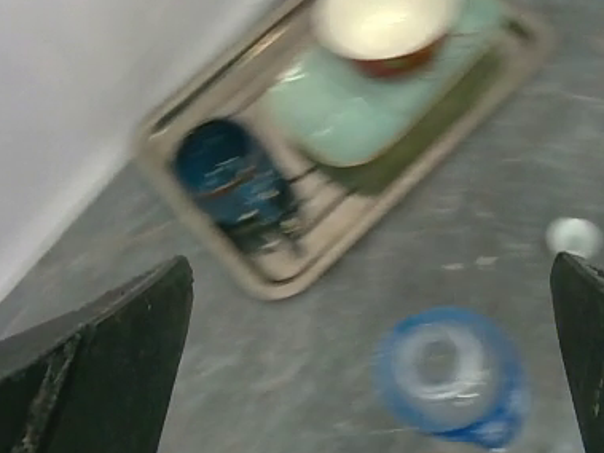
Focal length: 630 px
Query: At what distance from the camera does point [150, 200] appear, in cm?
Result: 60.3 centimeters
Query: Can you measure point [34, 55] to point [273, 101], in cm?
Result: 20.3 centimeters
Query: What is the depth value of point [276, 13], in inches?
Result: 25.7 inches
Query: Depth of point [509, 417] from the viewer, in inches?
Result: 11.2 inches
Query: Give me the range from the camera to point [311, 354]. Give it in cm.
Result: 48.7 centimeters
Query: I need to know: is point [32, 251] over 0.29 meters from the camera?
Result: Yes
